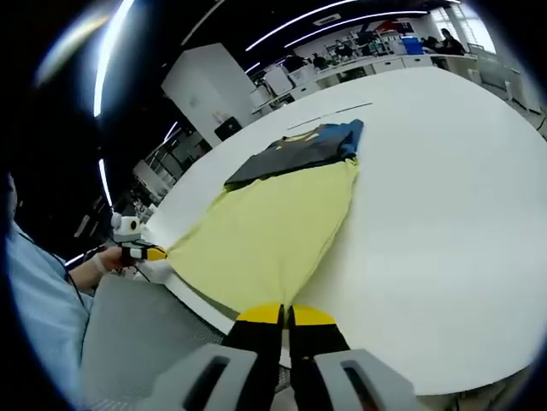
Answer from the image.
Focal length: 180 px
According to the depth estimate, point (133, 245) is 0.33 metres from the camera.
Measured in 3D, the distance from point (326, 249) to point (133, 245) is 0.43 metres.
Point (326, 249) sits 0.17 metres from the camera.
